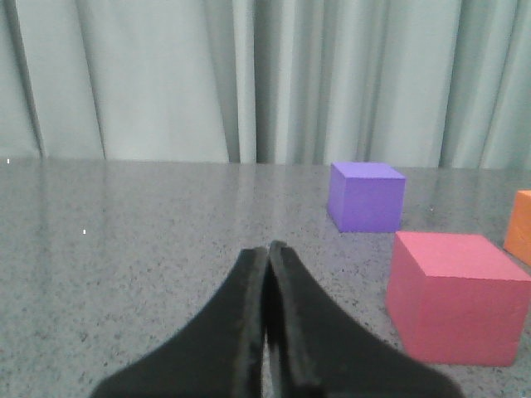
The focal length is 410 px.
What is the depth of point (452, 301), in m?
0.227
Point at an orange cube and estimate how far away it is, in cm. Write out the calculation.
Location: (517, 245)
Endpoints: (517, 191), (517, 257)
Size in pixels = 257 − 191 = 66 px
Real size ≈ 6.1 cm
Distance = focal length × real size / size in pixels = 410 × 6.1 / 66 = 37.9 cm
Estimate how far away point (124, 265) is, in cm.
33.5
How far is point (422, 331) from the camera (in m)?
0.234
